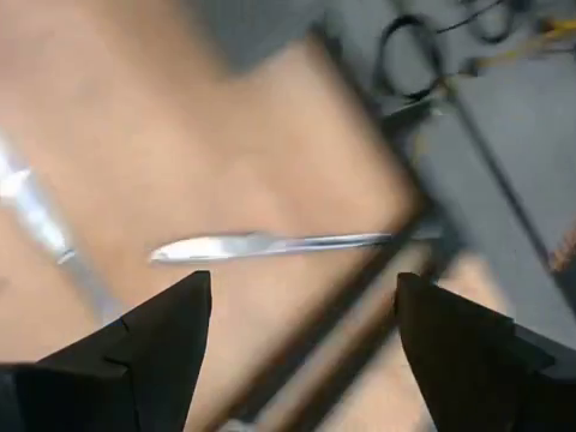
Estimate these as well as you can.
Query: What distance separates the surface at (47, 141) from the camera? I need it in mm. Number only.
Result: 273
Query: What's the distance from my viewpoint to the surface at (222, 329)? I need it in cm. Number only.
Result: 31.9
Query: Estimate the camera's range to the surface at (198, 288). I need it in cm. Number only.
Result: 8.8
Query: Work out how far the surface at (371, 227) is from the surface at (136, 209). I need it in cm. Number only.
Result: 22.4
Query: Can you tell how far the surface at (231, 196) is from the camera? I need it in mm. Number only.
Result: 331
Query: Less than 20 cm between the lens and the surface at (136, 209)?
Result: no
